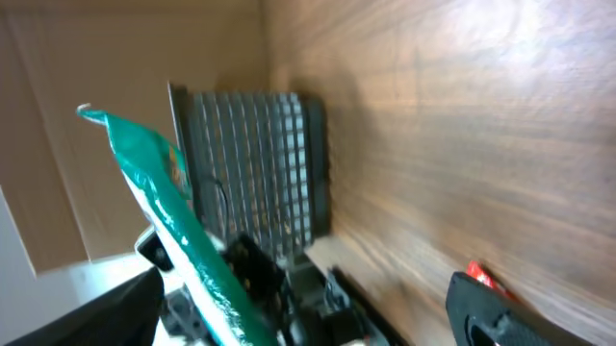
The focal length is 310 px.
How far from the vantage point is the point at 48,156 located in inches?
32.91

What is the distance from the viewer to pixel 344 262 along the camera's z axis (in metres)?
0.655

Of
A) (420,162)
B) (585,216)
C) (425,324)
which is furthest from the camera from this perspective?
(425,324)

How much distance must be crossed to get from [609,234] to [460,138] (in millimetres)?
143

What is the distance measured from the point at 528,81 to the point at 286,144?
16.65 inches

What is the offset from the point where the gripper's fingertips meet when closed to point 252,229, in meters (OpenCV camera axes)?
(-0.104, 0.079, 0.525)

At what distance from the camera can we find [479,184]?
0.311m

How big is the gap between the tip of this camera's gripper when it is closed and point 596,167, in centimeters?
24.4

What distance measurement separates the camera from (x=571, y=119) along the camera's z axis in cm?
22.9

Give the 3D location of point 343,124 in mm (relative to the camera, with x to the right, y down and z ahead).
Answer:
(68, -85, 556)

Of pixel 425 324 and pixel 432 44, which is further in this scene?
pixel 425 324

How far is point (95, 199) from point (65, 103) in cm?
27.6

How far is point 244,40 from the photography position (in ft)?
2.996

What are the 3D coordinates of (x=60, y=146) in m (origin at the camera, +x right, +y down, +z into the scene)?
(-0.666, -0.069, 0.840)

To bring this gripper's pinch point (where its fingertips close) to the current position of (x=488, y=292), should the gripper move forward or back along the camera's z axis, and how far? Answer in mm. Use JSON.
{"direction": "back", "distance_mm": 19}

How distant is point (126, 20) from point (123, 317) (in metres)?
0.957

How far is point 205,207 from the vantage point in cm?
56.4

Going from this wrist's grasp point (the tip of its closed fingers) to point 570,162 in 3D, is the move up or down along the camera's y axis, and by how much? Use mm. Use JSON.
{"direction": "up", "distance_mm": 42}

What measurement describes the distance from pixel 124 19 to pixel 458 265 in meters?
0.943

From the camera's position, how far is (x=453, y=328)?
90 mm

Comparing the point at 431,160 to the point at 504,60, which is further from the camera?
the point at 431,160

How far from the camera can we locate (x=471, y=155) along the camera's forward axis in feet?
1.035

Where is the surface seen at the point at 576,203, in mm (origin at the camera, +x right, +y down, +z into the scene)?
(205, 24, 234)

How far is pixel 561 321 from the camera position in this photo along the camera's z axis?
259mm

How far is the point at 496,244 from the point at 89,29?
991 millimetres

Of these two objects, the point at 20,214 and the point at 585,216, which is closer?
the point at 585,216

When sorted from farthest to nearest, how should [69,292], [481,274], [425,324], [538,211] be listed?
[69,292] > [425,324] > [481,274] > [538,211]
